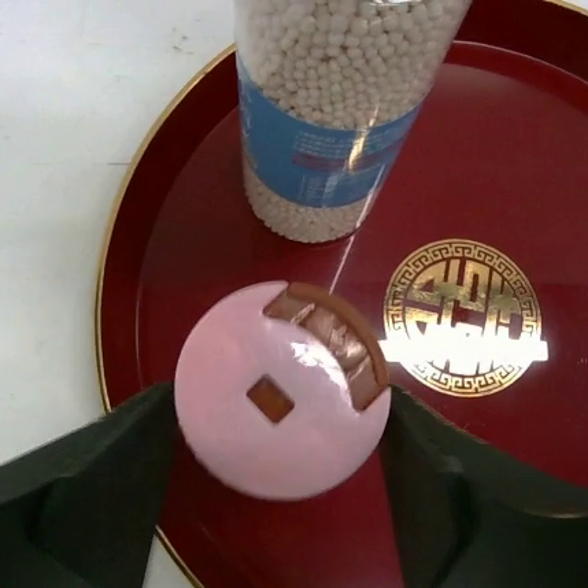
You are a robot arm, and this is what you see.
Input: Along the direction of approach, how far does the round red tray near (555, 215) lie ahead of the tips (cm)?
Output: 11.7 centimetres
Input: For this frame, decide whether the end effector is aligned with the blue label to within 2 centimetres.
Output: No
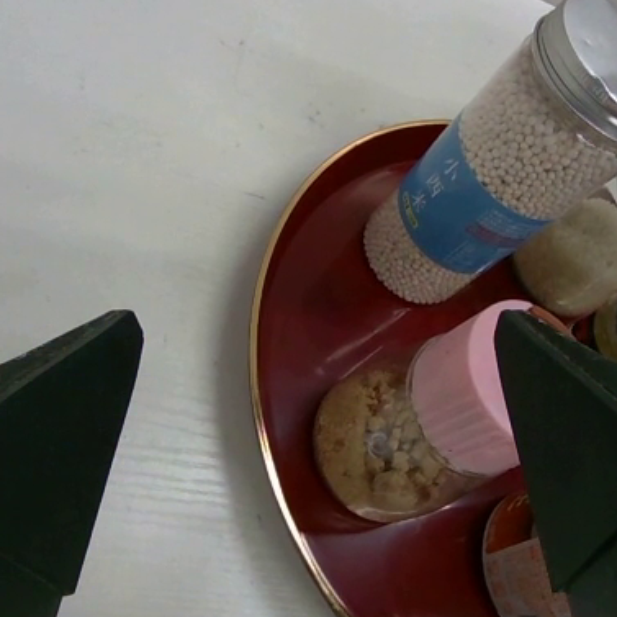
Input: Along the direction of approach, how far does the pink-capped jar lie ahead of the tips (cm)?
Output: 0.7 centimetres
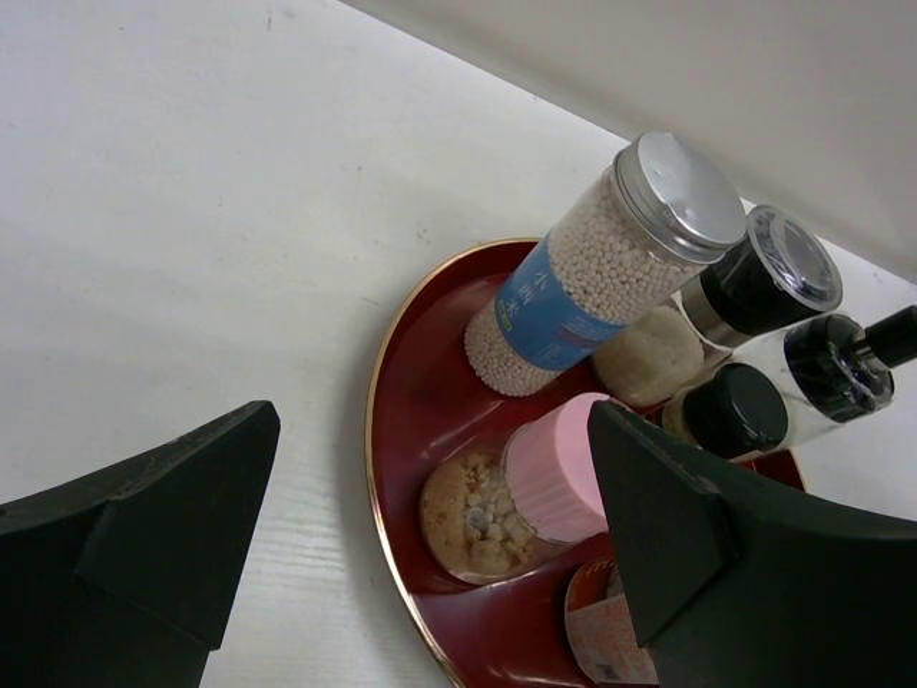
Input: Along the direction of approach, how far does the pink-capped jar lie ahead of the tips (cm)?
Output: 0.7 centimetres
